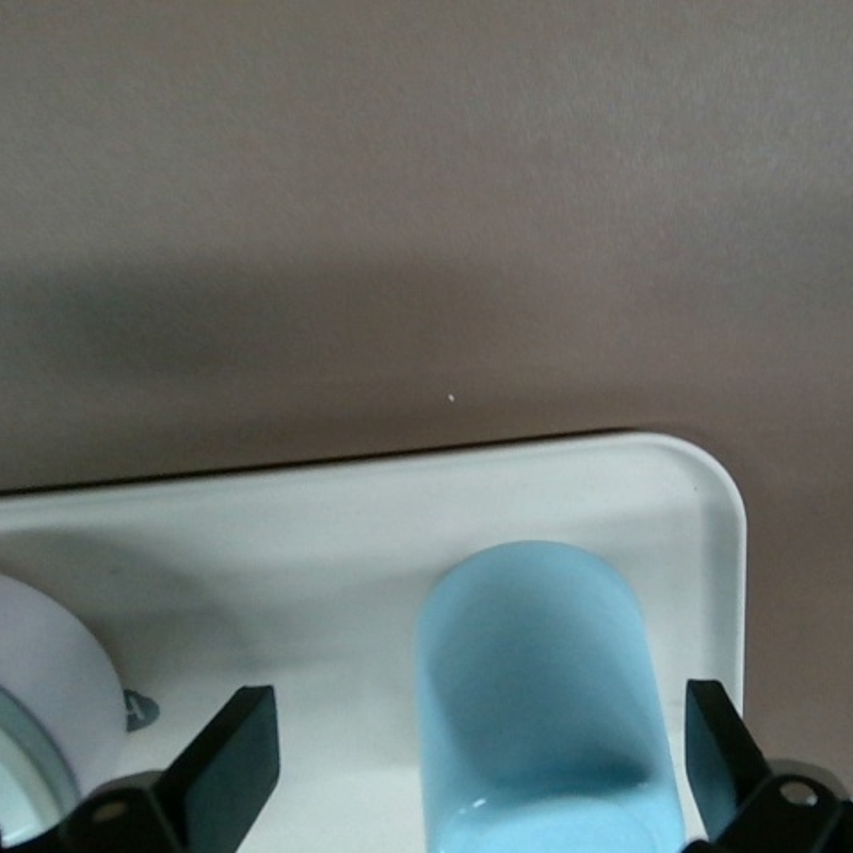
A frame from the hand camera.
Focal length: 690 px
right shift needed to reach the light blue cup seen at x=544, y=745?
yes

